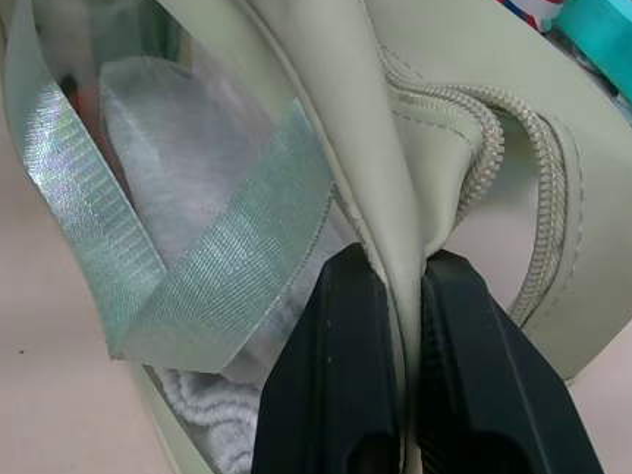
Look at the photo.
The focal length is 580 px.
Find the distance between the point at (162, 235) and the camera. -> In this image, the depth of the point at (162, 235) is roughly 17.7 centimeters.
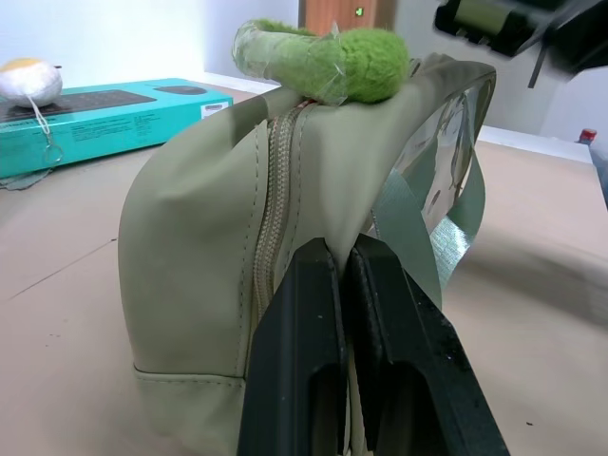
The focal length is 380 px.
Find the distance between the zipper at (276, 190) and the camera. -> In this image, the depth of the zipper at (276, 190) is roughly 10.8 centimeters.
